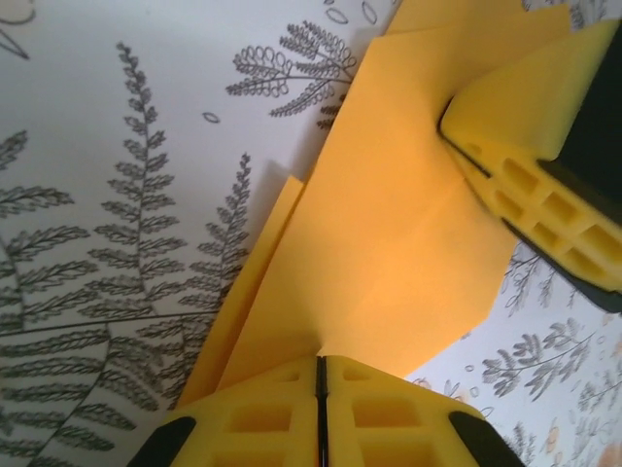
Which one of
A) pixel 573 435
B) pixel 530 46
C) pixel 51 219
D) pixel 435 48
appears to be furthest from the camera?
pixel 573 435

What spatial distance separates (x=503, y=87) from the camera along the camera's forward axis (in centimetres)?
9.4

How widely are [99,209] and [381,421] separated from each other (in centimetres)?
6.4

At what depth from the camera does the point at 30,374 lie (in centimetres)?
6.3

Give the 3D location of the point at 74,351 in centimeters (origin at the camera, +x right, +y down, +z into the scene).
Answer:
(-4.2, 2.1, 6.6)

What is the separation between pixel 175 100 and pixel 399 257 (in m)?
0.071

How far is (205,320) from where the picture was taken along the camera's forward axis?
7.9cm

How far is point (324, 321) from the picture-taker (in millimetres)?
96

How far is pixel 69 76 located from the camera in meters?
0.060

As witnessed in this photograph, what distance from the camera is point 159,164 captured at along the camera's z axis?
7.0 cm

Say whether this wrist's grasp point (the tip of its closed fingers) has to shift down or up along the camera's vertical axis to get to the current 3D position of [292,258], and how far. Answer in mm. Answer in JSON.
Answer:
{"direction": "up", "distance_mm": 29}

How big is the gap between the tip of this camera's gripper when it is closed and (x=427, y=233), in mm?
51

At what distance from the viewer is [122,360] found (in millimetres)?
70

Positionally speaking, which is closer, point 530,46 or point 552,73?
point 552,73

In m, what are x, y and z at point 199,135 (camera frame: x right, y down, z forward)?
(-0.022, -0.019, 0.073)

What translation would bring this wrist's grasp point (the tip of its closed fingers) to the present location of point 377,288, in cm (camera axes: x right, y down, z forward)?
(1.6, -1.9, 1.1)

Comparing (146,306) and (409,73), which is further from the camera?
(409,73)

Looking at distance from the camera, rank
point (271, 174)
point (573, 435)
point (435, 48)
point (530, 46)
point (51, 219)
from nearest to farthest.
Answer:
point (51, 219), point (271, 174), point (435, 48), point (530, 46), point (573, 435)

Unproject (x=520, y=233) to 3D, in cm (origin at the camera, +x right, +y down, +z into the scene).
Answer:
(6.4, 0.0, 11.6)

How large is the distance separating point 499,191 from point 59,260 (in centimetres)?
10.9

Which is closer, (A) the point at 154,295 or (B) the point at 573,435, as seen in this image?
(A) the point at 154,295

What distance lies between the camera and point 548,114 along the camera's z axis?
0.079 metres

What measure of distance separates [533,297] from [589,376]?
98 mm

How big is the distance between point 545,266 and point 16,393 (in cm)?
18.1

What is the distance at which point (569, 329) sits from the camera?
0.617 feet

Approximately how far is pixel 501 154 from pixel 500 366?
0.100 meters

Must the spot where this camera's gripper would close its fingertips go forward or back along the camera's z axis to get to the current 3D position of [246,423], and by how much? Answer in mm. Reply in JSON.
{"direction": "back", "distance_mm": 24}
